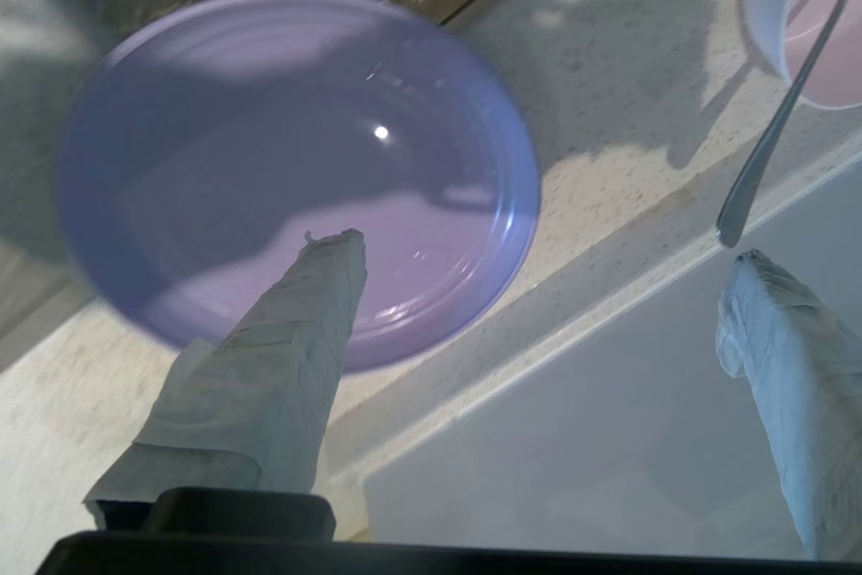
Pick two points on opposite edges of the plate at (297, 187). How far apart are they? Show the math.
Actual size ≈ 20.6 cm
Edges: (56, 187), (539, 187)
Apparent size = 539 − 56 = 483 px
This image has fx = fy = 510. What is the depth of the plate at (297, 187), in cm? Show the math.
Distance from the camera = focal length × actual size ÷ apparent size = 510 × 20.6 ÷ 483 = 21.8 cm
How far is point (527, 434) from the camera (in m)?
0.323
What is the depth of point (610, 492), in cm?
27.9
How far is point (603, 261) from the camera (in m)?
0.330
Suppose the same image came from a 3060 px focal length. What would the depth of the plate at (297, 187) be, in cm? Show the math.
Distance from the camera = focal length × actual size ÷ apparent size = 3060 × 20.6 ÷ 483 = 130.5 cm
